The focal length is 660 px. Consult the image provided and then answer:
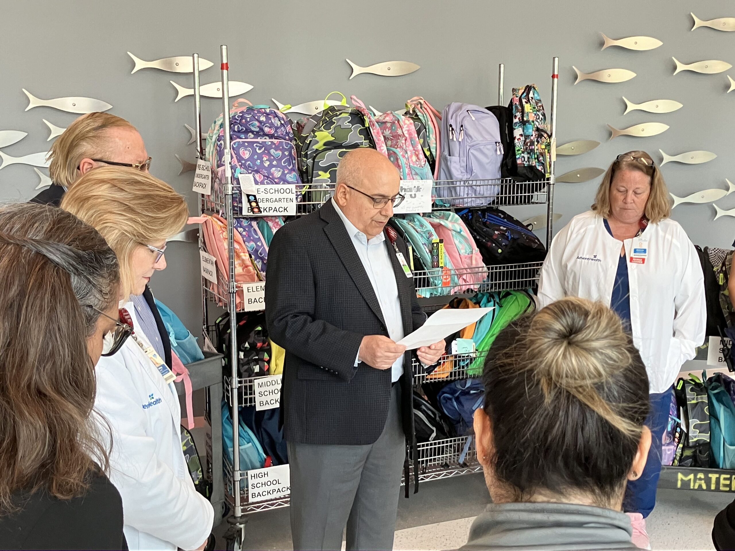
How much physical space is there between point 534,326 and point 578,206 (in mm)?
3506

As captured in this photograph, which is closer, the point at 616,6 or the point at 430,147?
the point at 430,147

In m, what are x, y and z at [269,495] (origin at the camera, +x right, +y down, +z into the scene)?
(-0.46, 1.03, 3.10)

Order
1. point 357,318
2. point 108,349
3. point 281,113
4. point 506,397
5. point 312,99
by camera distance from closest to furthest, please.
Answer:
point 506,397 → point 108,349 → point 357,318 → point 281,113 → point 312,99

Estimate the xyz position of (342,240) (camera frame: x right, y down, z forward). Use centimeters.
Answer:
(-9, -12, 229)

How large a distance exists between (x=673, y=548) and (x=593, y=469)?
8.50 ft

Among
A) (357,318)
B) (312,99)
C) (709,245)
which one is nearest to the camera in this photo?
(357,318)

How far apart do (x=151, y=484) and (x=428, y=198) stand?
2154 mm

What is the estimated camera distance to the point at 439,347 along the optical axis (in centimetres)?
243

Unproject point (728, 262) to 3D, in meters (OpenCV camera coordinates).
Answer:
(1.87, -0.07, 3.43)

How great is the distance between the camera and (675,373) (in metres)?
3.00

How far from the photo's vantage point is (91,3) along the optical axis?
3375 millimetres

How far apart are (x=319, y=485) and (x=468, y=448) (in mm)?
1442

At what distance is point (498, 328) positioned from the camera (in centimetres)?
351

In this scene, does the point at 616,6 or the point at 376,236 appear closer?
the point at 376,236

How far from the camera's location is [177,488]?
149 centimetres

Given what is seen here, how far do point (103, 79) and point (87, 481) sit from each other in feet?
9.85

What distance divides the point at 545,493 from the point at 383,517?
5.07 feet

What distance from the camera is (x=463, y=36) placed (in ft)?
13.4

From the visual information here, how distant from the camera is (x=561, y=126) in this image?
430 centimetres

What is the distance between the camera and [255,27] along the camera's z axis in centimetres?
366

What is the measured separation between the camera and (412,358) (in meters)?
3.33

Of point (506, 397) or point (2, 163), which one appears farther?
point (2, 163)
